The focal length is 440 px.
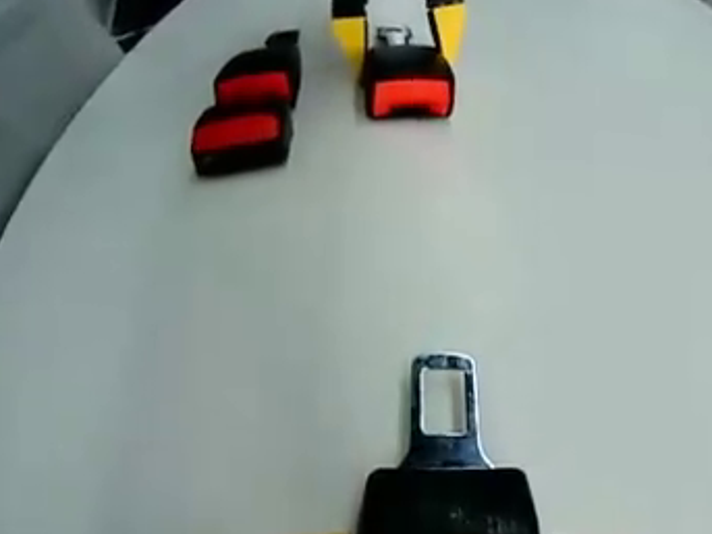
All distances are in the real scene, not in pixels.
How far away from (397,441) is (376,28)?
358 millimetres

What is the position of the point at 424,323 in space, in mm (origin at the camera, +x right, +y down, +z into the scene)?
(26, 22, 167)

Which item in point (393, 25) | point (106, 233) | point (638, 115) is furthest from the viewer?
point (393, 25)

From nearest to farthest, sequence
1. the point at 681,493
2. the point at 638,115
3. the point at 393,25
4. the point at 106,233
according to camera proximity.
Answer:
the point at 681,493 → the point at 106,233 → the point at 638,115 → the point at 393,25

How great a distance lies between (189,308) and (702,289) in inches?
9.62

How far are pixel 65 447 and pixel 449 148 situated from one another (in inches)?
9.37

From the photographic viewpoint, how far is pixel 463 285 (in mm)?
177

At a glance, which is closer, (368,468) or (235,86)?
(368,468)

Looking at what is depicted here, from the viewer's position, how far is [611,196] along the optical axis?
0.213 metres

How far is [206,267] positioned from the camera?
192mm

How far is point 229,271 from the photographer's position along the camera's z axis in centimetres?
19.0

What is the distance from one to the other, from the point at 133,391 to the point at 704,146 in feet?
1.313

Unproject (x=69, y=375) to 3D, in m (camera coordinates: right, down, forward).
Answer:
(-0.131, 0.040, 0.163)

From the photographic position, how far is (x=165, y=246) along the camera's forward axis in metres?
0.203

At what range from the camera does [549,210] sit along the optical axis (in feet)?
0.670

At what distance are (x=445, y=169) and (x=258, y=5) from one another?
37.9cm

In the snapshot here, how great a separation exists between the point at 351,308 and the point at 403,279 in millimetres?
25

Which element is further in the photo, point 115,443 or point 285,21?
point 285,21

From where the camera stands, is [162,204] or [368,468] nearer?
[368,468]

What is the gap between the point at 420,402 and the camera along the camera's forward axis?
144mm

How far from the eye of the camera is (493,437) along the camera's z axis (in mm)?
137

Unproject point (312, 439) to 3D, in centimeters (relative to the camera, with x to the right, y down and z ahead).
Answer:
(-1.6, 5.8, 14.1)

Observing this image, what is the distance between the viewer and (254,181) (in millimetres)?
226
